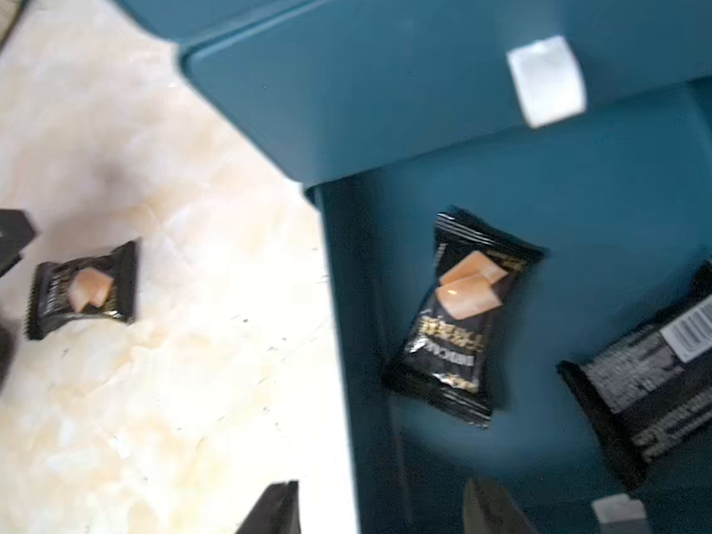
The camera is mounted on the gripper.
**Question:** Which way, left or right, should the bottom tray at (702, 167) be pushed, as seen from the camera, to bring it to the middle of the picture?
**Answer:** left

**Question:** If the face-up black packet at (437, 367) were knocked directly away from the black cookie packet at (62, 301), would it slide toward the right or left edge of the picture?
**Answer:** right

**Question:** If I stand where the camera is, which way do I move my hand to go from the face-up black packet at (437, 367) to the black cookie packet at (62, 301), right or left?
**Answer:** left

